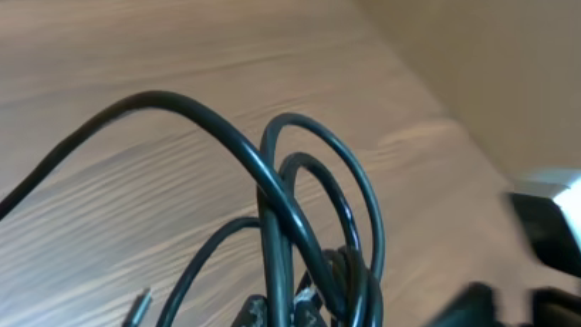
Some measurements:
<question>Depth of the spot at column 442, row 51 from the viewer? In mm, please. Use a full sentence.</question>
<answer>The spot at column 442, row 51 has a depth from the camera of 872 mm.</answer>
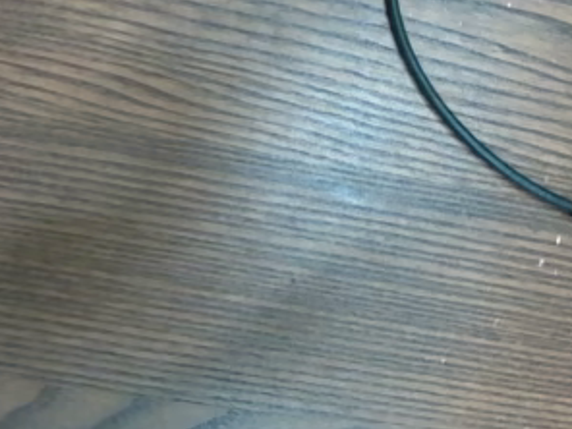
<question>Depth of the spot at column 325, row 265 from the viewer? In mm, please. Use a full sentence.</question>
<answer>The spot at column 325, row 265 has a depth from the camera of 224 mm.</answer>
